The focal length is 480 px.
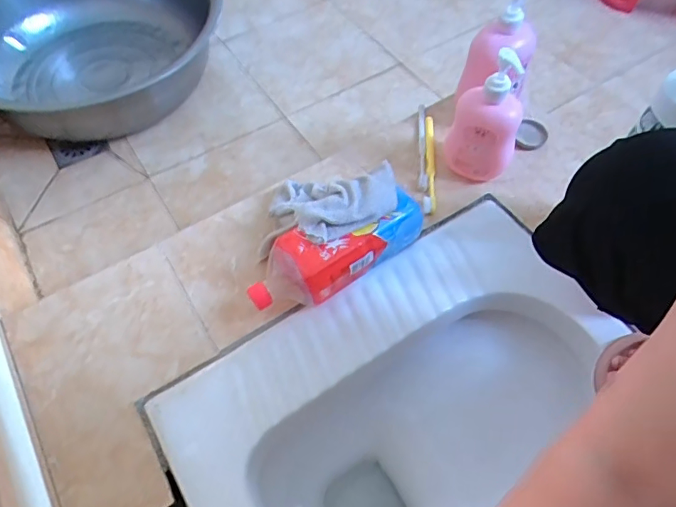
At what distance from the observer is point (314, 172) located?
0.707 metres

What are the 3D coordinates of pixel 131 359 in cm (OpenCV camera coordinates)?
(-23.8, 12.3, 55.8)

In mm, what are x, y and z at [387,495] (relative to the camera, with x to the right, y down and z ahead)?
(65, 318, 633)

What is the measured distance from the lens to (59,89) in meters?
1.164

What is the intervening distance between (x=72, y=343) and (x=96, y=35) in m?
1.001

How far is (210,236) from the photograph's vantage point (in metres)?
0.651

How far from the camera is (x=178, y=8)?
45.82 inches

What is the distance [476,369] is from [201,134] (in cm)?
76.7

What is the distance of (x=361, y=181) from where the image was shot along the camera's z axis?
1.953 feet

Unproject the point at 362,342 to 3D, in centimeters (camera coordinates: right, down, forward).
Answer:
(2.9, 10.5, 56.5)

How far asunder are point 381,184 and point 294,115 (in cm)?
59.4

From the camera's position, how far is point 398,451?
641 millimetres

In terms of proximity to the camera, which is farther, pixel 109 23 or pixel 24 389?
pixel 109 23

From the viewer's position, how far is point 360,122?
3.464 feet

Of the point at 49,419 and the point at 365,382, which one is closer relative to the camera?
the point at 49,419

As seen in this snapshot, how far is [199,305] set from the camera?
0.591 metres

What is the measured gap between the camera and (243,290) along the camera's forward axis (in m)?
0.602

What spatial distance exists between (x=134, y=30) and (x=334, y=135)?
638 millimetres

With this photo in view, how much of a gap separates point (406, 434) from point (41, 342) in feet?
1.525

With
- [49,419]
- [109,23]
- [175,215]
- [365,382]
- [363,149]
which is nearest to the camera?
[49,419]

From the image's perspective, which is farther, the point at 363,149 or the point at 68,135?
the point at 68,135

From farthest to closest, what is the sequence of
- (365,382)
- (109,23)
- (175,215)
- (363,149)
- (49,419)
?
1. (109,23)
2. (175,215)
3. (363,149)
4. (365,382)
5. (49,419)

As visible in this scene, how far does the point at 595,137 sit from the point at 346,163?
1.811ft
